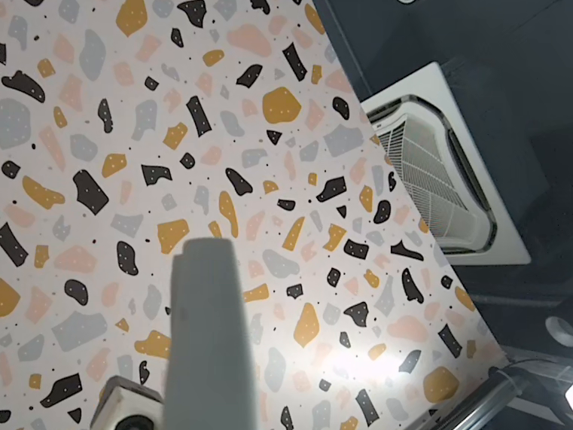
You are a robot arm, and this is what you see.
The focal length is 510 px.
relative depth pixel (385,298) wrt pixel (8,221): 24.0 cm
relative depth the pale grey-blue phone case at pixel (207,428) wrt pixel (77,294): -59.2 cm
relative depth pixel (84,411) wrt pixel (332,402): -15.5 cm
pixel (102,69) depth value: 69.4 cm
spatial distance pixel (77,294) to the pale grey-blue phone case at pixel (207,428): 65.9 cm
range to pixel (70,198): 66.1 cm
